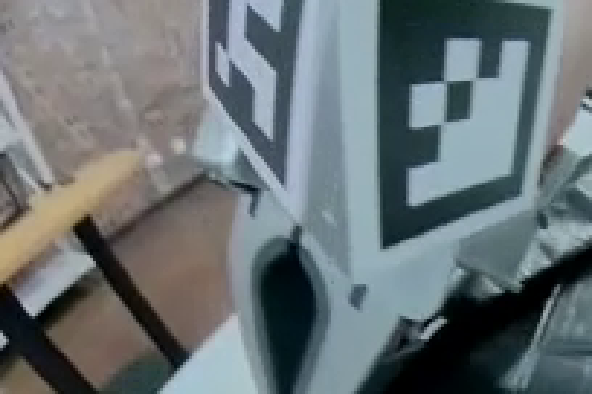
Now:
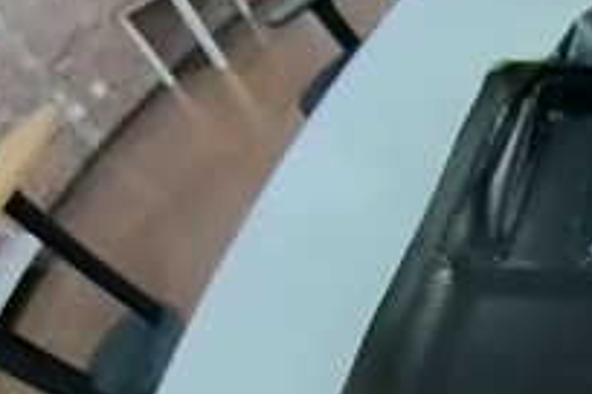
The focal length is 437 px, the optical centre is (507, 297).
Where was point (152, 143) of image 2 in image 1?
[214, 207]
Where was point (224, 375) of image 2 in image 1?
[221, 372]
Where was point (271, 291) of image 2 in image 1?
hidden
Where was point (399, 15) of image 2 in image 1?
hidden
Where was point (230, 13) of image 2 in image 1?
hidden
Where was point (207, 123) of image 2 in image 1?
hidden
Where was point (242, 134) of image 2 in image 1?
hidden
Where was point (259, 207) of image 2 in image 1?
hidden
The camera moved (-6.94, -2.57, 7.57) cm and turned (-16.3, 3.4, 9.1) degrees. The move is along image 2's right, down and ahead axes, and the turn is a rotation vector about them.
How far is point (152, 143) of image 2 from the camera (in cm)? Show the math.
Same point in image 1: (214, 207)
Lens distortion: too large to triangulate
Depth by eye: about 219.7 cm
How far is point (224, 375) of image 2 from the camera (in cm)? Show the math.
Same point in image 1: (221, 372)
Lens distortion: too large to triangulate
Depth by eye: about 16.5 cm
